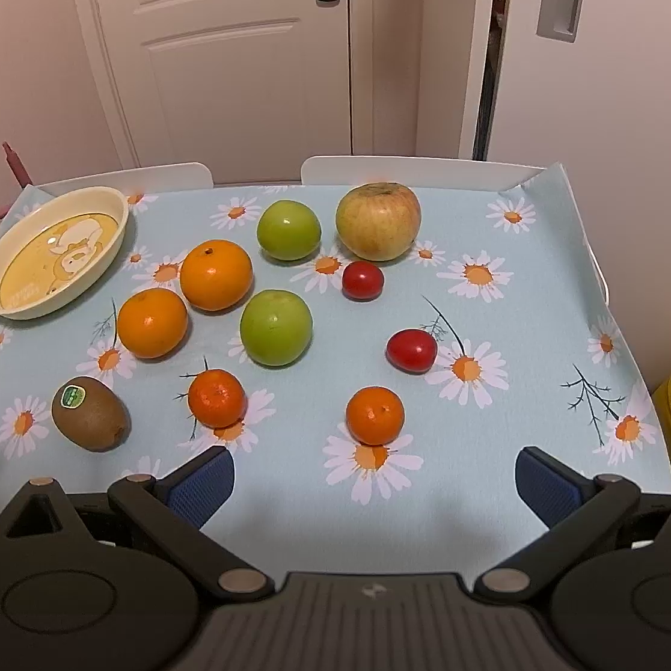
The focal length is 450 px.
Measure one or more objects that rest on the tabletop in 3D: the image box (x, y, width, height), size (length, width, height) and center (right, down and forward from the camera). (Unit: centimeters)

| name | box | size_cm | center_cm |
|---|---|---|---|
| brown kiwi | [51, 376, 79, 76] | [5.6, 4.6, 3.8] | [-17.6, 6.0, 28.9] |
| large orange | [346, 387, 59, 59] | [3.3, 2.9, 2.9] | [2.5, 5.5, 28.4] |
| large orange | [187, 369, 60, 60] | [3.7, 3.3, 3.1] | [-8.0, 4.6, 29.8] |
| green apple | [240, 289, 73, 77] | [5.0, 3.8, 4.6] | [-4.1, 0.1, 32.1] |
| large orange | [117, 287, 71, 71] | [5.6, 4.1, 4.3] | [-14.2, -0.5, 33.5] |
| red cherry tomato | [386, 329, 52, 45] | [3.5, 2.4, 2.4] | [5.4, 1.4, 31.7] |
| red cherry tomato | [342, 260, 42, 41] | [3.0, 2.3, 2.4] | [2.3, -4.2, 36.3] |

